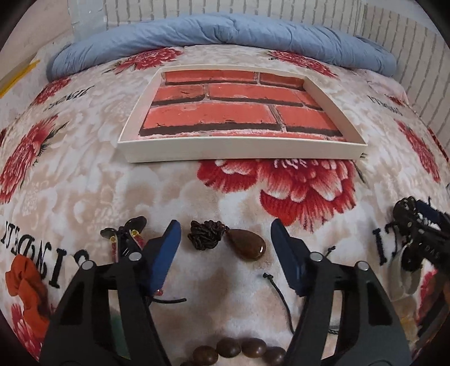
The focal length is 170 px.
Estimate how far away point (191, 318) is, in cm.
10.5
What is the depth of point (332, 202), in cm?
17.6
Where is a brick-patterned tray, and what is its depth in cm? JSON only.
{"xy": [194, 112], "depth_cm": 24.8}
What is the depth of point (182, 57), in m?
0.447
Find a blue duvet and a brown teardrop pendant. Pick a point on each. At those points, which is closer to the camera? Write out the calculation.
Blue duvet: at (317, 43), depth ≈ 53.1 cm
Brown teardrop pendant: at (249, 245), depth ≈ 14.1 cm
Comparison: 14.1 < 53.1
Closer: brown teardrop pendant
